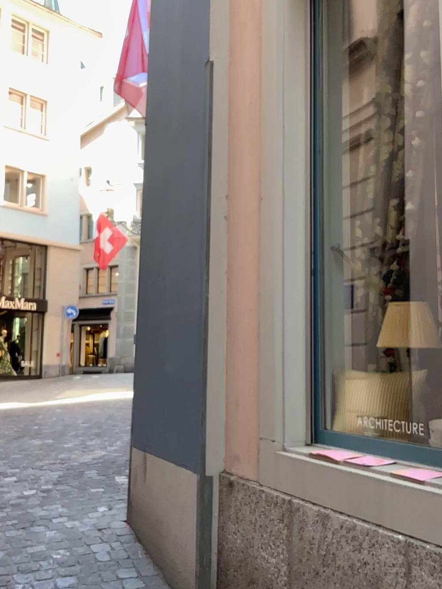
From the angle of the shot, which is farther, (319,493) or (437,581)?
(319,493)

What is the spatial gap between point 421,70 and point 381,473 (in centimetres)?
159

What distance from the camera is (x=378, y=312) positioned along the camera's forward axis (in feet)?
9.40

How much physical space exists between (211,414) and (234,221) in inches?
33.0

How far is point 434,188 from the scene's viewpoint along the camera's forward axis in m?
2.63

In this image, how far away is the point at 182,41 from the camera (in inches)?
144

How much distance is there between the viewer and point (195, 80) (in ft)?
11.3

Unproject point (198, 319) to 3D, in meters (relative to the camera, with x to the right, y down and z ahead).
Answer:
(-0.10, 0.11, 3.24)

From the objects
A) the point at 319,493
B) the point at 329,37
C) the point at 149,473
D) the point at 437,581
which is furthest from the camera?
the point at 149,473

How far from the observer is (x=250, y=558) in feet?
8.99

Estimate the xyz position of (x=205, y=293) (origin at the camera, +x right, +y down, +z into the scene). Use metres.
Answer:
(-0.07, -0.01, 3.16)

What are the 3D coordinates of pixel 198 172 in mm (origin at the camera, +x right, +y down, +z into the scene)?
(-107, -581, 3350)

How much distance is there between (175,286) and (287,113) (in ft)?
3.55

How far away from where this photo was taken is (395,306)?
98.2 inches

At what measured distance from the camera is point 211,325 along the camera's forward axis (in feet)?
10.2

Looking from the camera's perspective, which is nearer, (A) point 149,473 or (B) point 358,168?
(B) point 358,168

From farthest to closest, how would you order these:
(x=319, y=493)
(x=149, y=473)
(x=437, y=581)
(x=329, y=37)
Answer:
1. (x=149, y=473)
2. (x=329, y=37)
3. (x=319, y=493)
4. (x=437, y=581)

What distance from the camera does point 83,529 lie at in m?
3.93

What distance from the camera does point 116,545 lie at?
372 cm

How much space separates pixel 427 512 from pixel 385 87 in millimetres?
1811

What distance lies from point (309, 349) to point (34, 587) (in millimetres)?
1686

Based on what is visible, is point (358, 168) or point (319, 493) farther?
point (358, 168)

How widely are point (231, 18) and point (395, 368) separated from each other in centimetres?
171
